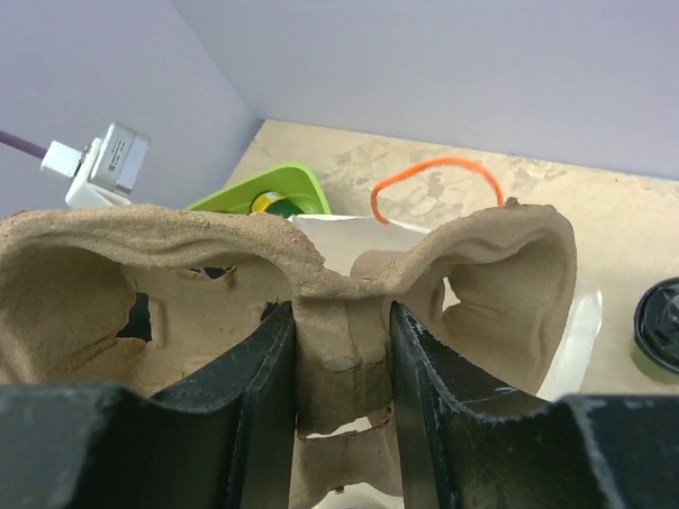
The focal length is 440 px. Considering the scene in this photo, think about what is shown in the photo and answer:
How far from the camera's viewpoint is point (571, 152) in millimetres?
588

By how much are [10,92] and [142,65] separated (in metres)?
0.19

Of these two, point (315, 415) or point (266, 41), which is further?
point (266, 41)

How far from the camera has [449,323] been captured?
201mm

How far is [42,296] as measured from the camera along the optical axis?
0.13 metres

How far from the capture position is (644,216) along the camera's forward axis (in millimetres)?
536

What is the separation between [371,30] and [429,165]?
213mm

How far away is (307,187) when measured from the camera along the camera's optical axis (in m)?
0.70

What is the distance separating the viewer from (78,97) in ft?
2.08

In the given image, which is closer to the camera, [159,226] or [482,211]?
[159,226]

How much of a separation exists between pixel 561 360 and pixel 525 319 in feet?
1.18

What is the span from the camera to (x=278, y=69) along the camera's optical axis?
2.429 feet

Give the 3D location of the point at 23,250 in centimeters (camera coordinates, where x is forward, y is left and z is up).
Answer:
(11.2, 7.9, 0.1)

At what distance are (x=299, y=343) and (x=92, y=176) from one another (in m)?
0.19

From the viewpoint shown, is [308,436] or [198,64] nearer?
[308,436]

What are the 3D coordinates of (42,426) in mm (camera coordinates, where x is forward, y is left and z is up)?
(32, 22, -13)

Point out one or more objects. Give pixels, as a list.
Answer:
- brown cardboard cup carrier (183, 273)

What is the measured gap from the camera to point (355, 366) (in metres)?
0.13
